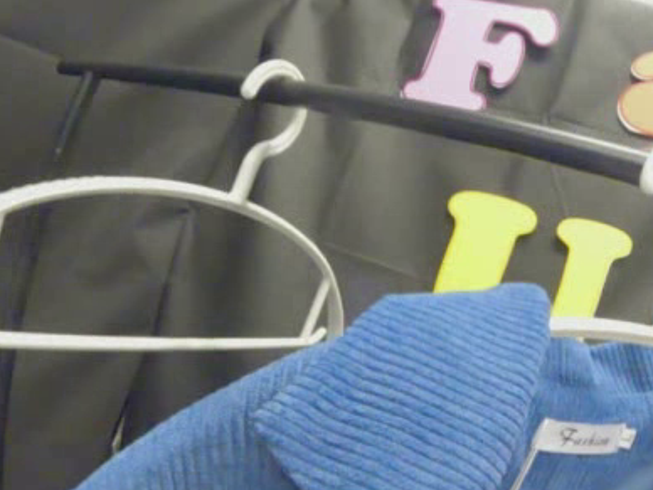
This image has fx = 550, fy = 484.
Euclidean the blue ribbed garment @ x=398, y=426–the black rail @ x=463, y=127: 18 cm
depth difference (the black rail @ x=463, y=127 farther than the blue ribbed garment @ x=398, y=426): 12 cm
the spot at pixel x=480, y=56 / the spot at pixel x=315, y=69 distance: 34 cm
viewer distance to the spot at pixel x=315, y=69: 107 cm
